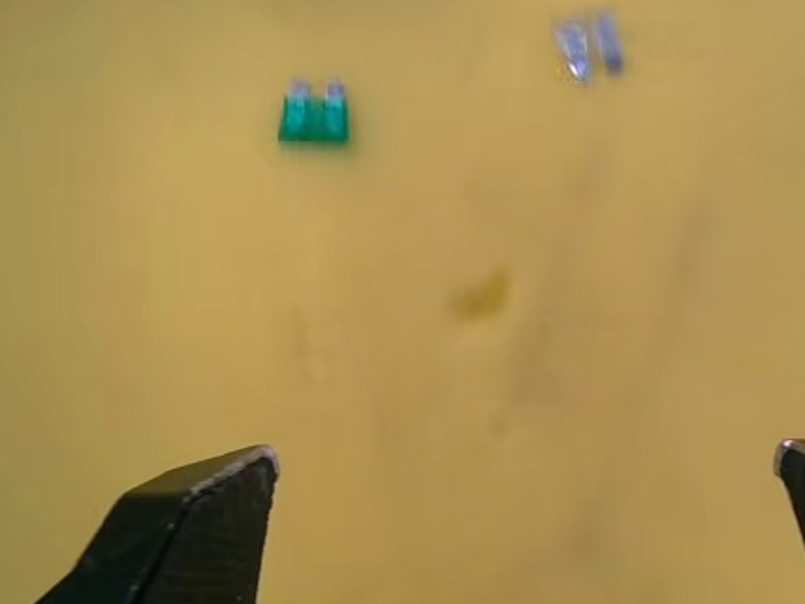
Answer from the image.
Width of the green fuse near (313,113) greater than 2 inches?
No.
